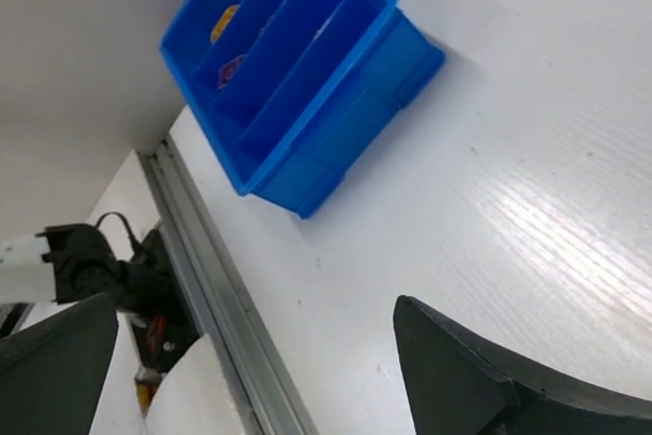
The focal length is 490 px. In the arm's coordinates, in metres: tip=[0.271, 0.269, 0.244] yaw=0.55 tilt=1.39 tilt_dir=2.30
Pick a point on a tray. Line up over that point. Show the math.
Tray: pixel (361, 87)
Going straight down, the gripper lands at: (521, 390)
Offset right in the picture ~ -0.052 m
Offset up in the picture ~ 0.231 m
Picture right, in the arm's axes = (cos(yaw), sin(yaw)) = (cos(0.55), sin(0.55)) = (0.853, 0.523)
Picture up, in the arm's axes = (-sin(yaw), cos(yaw)) = (-0.523, 0.853)
Move = offset right * picture right + offset up * picture up = -0.052 * (0.853, 0.523) + 0.231 * (-0.523, 0.853) = (-0.165, 0.170) m
Target = tip + move = (0.271, 0.269) + (-0.165, 0.170) = (0.106, 0.439) m
Distance to move = sqrt((-0.165)**2 + 0.170**2) = 0.237 m
Lined up before the move (within 0.02 m)? 0.237 >= 0.02, so no
